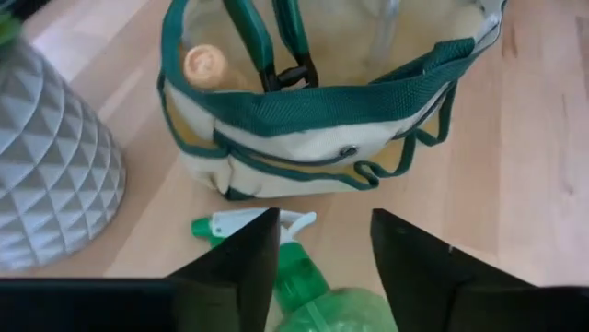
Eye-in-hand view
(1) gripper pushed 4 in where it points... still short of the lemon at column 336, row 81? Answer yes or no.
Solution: I can't spot any lemon.
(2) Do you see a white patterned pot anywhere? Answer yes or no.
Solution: yes
